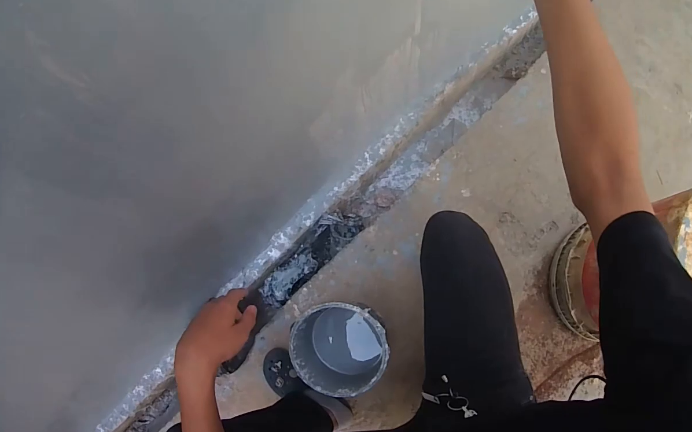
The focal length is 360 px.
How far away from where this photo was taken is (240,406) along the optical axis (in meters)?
0.80

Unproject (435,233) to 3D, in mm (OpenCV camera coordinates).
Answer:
(165, 33, 643)

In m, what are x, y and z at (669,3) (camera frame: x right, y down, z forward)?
(1.390, -0.919, 0.840)

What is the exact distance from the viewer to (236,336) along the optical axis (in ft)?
1.23

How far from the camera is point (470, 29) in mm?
808

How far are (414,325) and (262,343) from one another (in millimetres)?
376

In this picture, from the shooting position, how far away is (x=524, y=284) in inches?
30.21

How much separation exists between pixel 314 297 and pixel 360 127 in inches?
16.37

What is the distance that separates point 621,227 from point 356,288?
2.169ft

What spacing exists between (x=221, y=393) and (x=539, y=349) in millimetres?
818

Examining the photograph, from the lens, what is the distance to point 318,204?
88.7 centimetres

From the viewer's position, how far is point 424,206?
33.32 inches

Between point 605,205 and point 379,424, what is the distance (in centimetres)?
75.0

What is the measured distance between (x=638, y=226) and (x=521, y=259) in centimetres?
61.6

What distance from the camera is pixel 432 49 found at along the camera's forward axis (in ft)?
2.49

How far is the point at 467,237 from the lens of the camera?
59.5 cm

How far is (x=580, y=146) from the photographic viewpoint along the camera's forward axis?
9.70 inches

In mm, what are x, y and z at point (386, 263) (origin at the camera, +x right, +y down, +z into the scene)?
(94, 113, 836)
